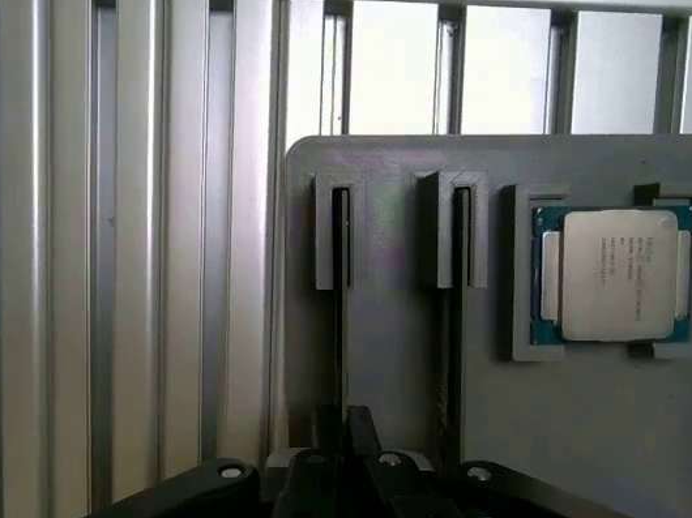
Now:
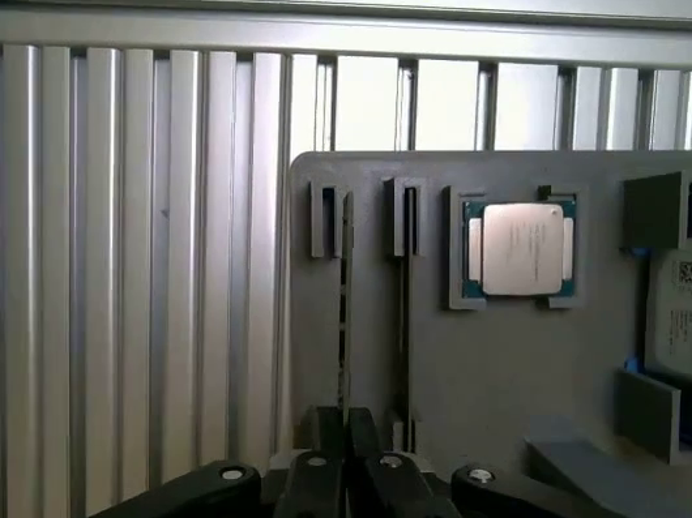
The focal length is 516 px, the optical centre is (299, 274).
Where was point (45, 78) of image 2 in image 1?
out of view
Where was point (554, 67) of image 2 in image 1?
[657, 16]
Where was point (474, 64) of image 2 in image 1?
[545, 13]
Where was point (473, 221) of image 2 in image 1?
[548, 235]
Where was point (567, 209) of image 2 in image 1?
[682, 218]
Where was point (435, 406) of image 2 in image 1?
hidden
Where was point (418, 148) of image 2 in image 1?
[466, 129]
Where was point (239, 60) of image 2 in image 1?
[215, 7]
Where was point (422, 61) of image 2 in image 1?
[471, 9]
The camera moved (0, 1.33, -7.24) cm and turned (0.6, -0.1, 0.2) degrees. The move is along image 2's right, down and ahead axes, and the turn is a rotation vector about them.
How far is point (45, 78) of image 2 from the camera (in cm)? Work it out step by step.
Same point in image 1: out of view, so can't triangulate
Depth ≈ 24.7 cm
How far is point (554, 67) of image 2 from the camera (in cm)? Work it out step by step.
Same point in image 1: (657, 16)
Lens distortion: small
With the camera's turn undone = (657, 16) rotated by (-0.6, 0.1, -0.2) degrees = (656, 21)
Parallax in x = 656 - 554 = 102 px
Pixels from centre = 656 - 299 = 357 px
Depth = (focal length * move right - pixels from centre * move ahead) / parallax = (516 * 0 - 357 * (-7.24)) / 102 = (0 - (-2584.68)) / 102 = 2584.68 / 102 = 25.3 cm
